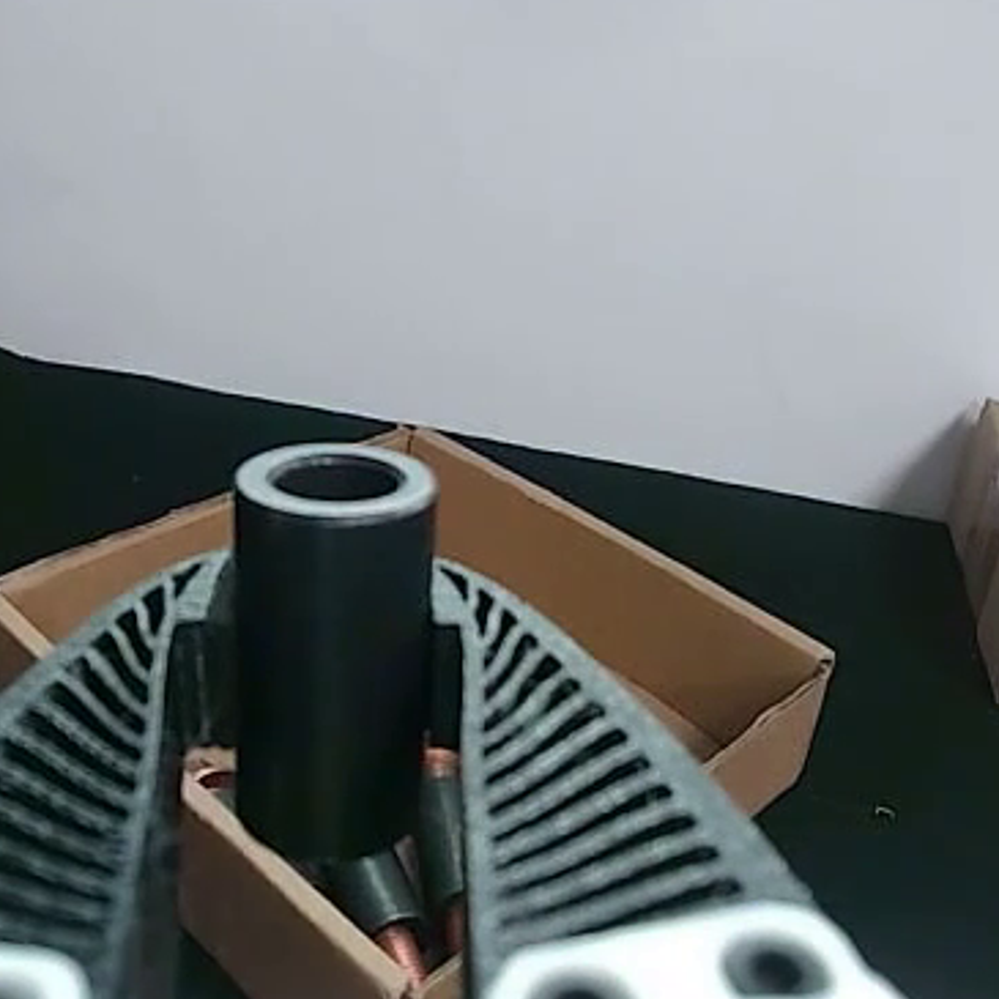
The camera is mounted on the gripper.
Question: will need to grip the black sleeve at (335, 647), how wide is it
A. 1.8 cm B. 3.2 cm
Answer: A.

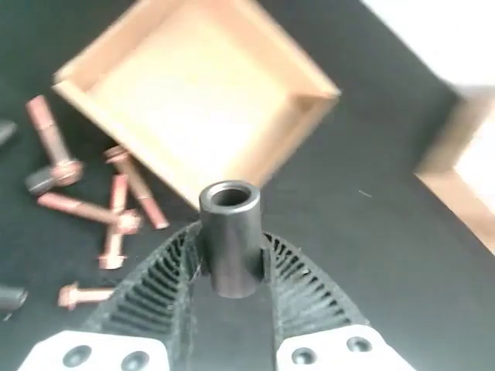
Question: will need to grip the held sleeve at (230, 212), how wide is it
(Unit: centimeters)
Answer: 1.9 cm

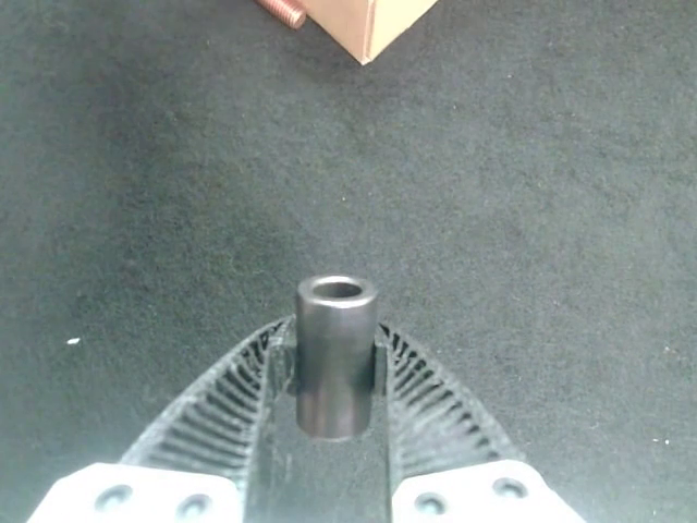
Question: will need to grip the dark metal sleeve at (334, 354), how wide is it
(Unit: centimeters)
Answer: 1.8 cm

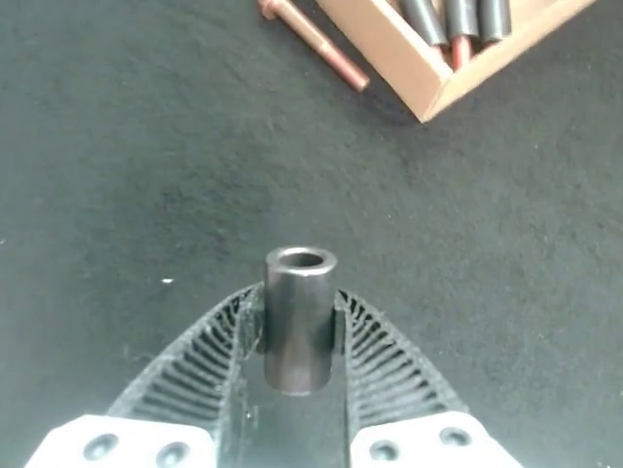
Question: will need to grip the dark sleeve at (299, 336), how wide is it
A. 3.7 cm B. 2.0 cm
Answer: B.

